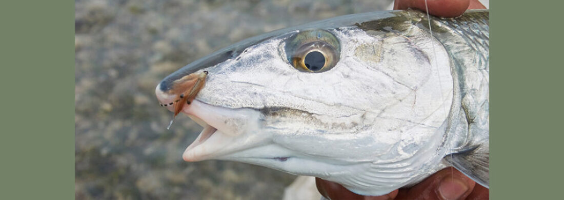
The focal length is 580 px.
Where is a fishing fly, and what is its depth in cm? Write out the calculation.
Position in the image: (186, 91)
Edges: (166, 128), (203, 71)
Apparent span = √((203 - 166)² + (128 - 71)²) = 68 px
True span ≈ 2.9 cm
Distance = focal length · true span / apparent span = 580 · 2.9 / 68 = 24.7 cm
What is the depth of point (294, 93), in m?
0.24
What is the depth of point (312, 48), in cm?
24.8
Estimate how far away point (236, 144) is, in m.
0.25
